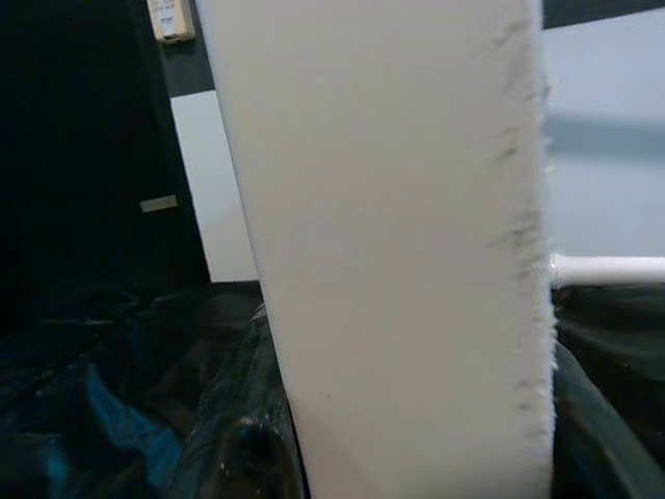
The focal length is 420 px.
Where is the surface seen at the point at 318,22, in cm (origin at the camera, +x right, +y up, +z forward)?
(-0.2, 2.8, 5.2)

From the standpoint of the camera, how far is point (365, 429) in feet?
0.205

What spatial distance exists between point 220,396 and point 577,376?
0.179 ft

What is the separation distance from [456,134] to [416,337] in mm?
27

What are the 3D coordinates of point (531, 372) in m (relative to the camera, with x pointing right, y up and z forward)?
(0.027, -0.018, 0.058)

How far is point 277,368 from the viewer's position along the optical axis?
6.8 centimetres

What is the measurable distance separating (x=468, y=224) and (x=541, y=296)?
1.4 centimetres

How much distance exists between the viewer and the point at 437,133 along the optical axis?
5.3 cm

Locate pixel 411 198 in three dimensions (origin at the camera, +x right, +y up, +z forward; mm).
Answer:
(10, 6, 55)

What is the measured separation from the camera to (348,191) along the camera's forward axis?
0.182 ft

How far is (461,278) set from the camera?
0.184 feet

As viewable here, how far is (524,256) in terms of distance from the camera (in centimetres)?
5.5

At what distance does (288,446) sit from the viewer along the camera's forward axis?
6.1 centimetres

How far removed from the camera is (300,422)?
0.063 metres

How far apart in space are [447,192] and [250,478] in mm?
47

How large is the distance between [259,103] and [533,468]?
0.063m

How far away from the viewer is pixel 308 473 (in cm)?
6.5
